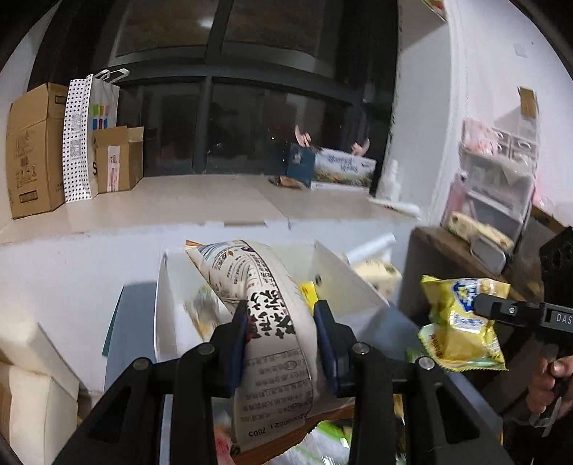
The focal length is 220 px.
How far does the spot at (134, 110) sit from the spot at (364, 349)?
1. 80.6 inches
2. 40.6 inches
2
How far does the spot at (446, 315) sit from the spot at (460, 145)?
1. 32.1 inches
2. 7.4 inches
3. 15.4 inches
1
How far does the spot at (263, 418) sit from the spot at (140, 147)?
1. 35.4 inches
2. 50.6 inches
1
